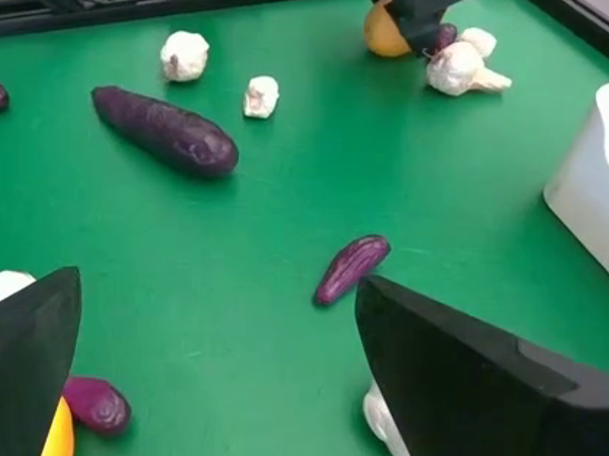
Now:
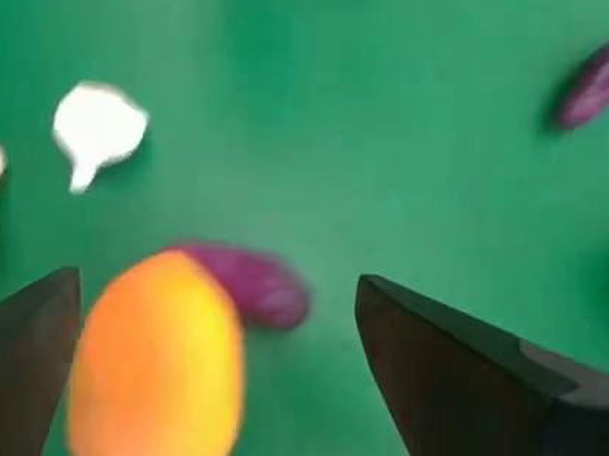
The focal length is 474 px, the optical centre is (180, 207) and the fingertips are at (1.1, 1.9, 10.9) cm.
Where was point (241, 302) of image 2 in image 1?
[76, 410]
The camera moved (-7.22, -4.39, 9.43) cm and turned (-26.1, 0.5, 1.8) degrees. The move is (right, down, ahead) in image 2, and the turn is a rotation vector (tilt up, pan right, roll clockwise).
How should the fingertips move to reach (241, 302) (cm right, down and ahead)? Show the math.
In image 1: (76, 410)
Lens distortion: small
With the camera's turn undone = (76, 410) rotated by (26.1, -0.5, -1.8) degrees = (83, 186)
Shift in x = 83 - 241 = -158 px
Pixels from centre = 83 - 180 = -97 px
Depth = (focal length × move right - pixels from centre × move ahead) / shift = (474 × (-7.22) - (-97) × 9.43) / (-158) = (-3422.28 - (-914.71)) / (-158) = -2507.57 / (-158) = 15.9 cm
Right of the camera = (x - centre x) × depth / focal length = (241 - 180) × 15.9 / 474 = 2.0 cm
Down from the camera = (y - centre y) × depth / focal length = (302 - 207) × 15.9 / 474 = 3.2 cm
Offset = (right, down, depth) - fingertips = (2.0, 3.2, 15.9) - (1.1, 1.9, 10.9) = (0.9, 1.3, 5.0) cm
Between the fingers? no
